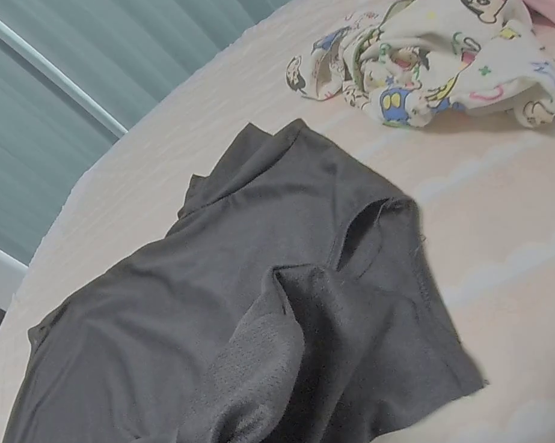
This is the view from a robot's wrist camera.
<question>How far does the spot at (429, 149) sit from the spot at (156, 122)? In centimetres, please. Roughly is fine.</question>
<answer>about 87 cm</answer>
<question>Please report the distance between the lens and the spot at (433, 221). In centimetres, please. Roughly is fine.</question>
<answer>about 20 cm</answer>
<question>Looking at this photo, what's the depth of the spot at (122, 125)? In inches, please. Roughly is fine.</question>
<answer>about 62 in</answer>
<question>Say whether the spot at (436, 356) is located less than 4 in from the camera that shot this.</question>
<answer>no</answer>
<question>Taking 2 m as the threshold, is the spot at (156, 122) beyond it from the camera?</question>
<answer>no</answer>
